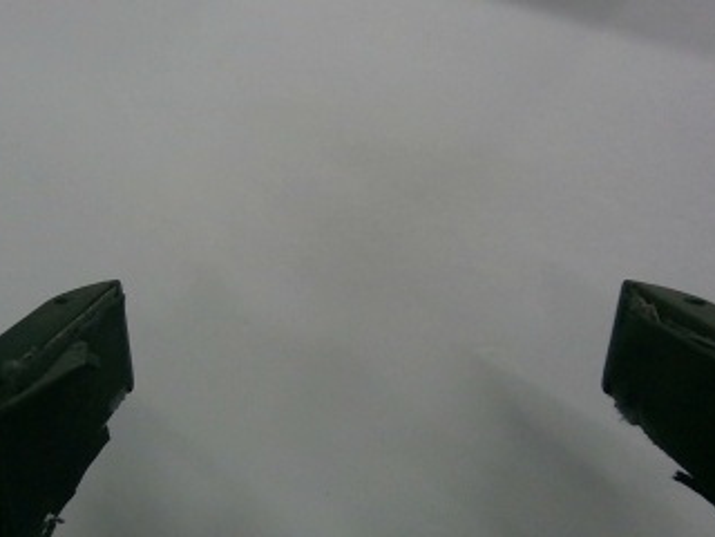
Say the depth of pixel (354, 61). Roughly is fine.
I'd say 195 mm.
Now find how far pixel (682, 390) is from pixel (354, 61). Roughly is fine.
164 mm or so.
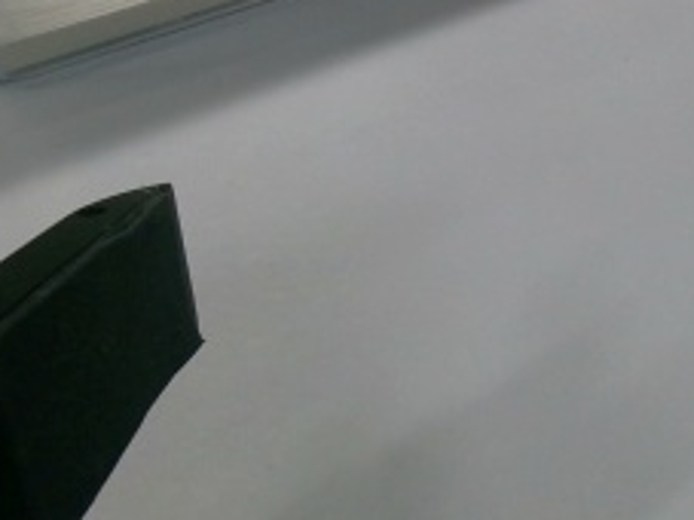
Say the depth of pixel (582, 282). Roughly is fine.
I'd say 175 mm.
Now find how far pixel (625, 417) is from pixel (371, 350). Roughly is fine.
63 mm or so.
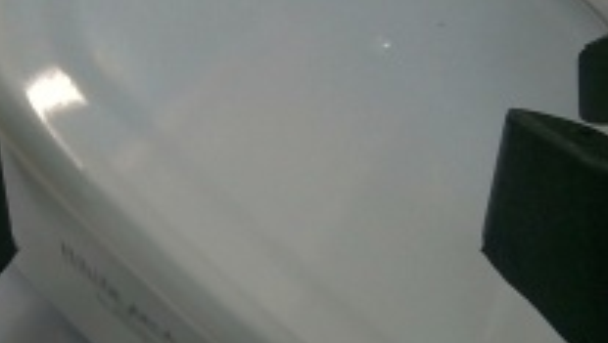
Say the depth of pixel (39, 162). Roughly is fine.
I'd say 86 mm.
Now find how far pixel (22, 288) is from pixel (160, 259). Roughly is fine.
60 mm or so.
